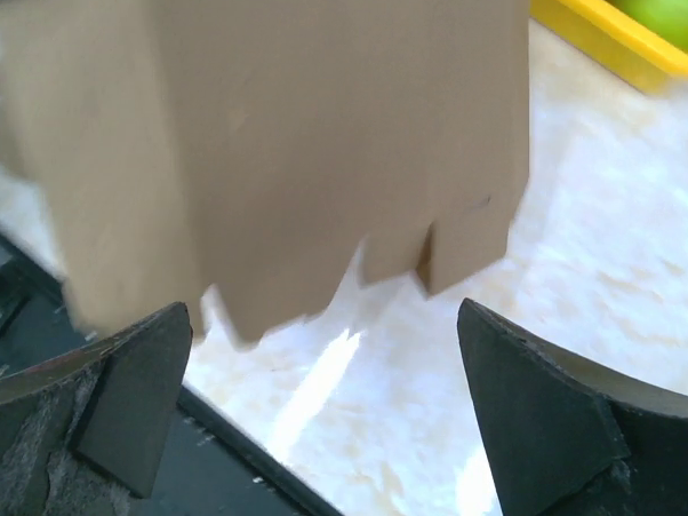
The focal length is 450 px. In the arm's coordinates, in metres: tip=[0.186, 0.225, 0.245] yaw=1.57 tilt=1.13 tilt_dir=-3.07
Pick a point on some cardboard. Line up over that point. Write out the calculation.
Cardboard: pixel (228, 126)
Spot straight below the gripper: (372, 344)
Offset right in the image ≈ -0.039 m
Offset up in the image ≈ 0.074 m
Image right, in the arm's axes = (cos(yaw), sin(yaw)) = (cos(1.57), sin(1.57)) = (0.001, 1.000)
Image up, in the arm's axes = (-sin(yaw), cos(yaw)) = (-1.000, 0.001)
Move = offset right × image right + offset up × image up = -0.039 × (0.001, 1.000) + 0.074 × (-1.000, 0.001) = (-0.074, -0.039) m
Target = tip + move = (0.186, 0.225) + (-0.074, -0.039) = (0.112, 0.186) m
Length of the move = √((-0.074)² + (-0.039)²) = 0.084 m
Lined up already (within 0.02 m)? 0.084 ≥ 0.02, so no
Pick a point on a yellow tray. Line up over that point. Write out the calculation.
Yellow tray: pixel (622, 45)
Spot straight below the gripper: (372, 344)
Offset right in the image ≈ 0.201 m
Offset up in the image ≈ 0.220 m
Image right, in the arm's axes = (cos(yaw), sin(yaw)) = (cos(1.57), sin(1.57)) = (0.001, 1.000)
Image up, in the arm's axes = (-sin(yaw), cos(yaw)) = (-1.000, 0.001)
Move = offset right × image right + offset up × image up = 0.201 × (0.001, 1.000) + 0.220 × (-1.000, 0.001) = (-0.220, 0.201) m
Target = tip + move = (0.186, 0.225) + (-0.220, 0.201) = (-0.034, 0.426) m
Length of the move = √((-0.220)² + 0.201²) = 0.298 m
Lined up already (within 0.02 m)? 0.298 ≥ 0.02, so no
